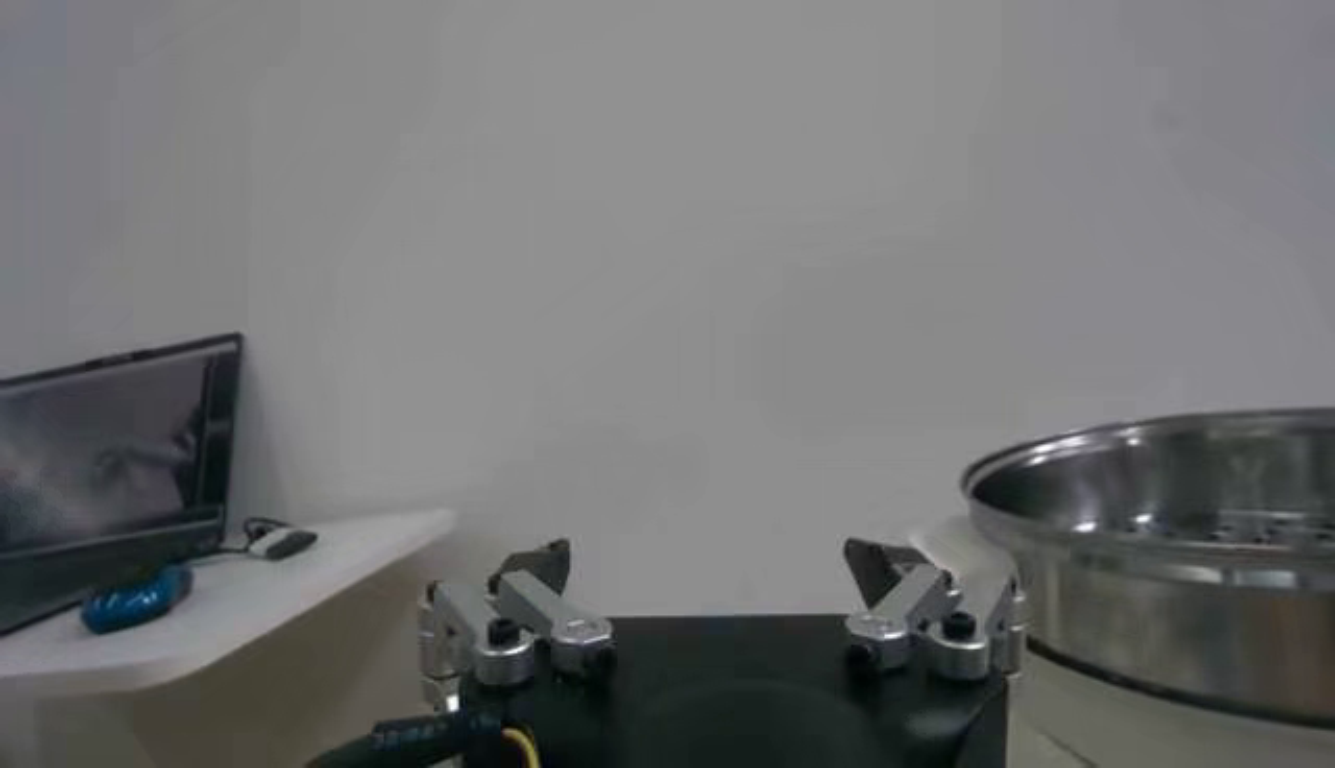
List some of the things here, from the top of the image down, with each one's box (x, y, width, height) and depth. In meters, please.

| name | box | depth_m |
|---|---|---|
| black laptop | [0, 334, 242, 298] | 0.750 |
| stainless steel steamer pot | [962, 409, 373, 319] | 0.275 |
| blue computer mouse | [81, 566, 113, 68] | 0.459 |

